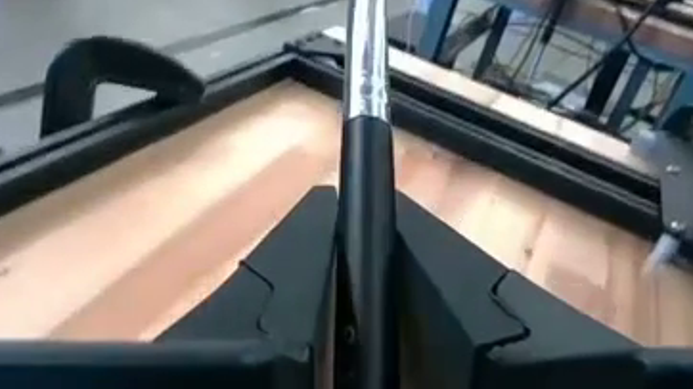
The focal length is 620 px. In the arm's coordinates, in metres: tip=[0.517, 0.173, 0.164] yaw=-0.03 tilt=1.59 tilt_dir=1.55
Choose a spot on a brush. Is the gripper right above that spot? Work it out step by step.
Brush: pixel (364, 127)
Where the gripper would land: (368, 221)
Error right in the picture ~ -0.006 m
Error up in the picture ~ 0.000 m
Picture right, in the arm's axes = (cos(yaw), sin(yaw)) = (cos(-0.03), sin(-0.03)) = (1.000, -0.030)
Picture up, in the arm's axes = (-sin(yaw), cos(yaw)) = (0.030, 1.000)
Move = error right * picture right + error up * picture up = -0.006 * (1.000, -0.030) + 0.000 * (0.030, 1.000) = (-0.006, 0.000) m
Target = tip + move = (0.517, 0.173) + (-0.006, 0.000) = (0.511, 0.173) m
Length of the move = sqrt((-0.006)**2 + 0.000**2) = 0.006 m
Lined up (within 0.02 m)? 0.006 < 0.02, so yes
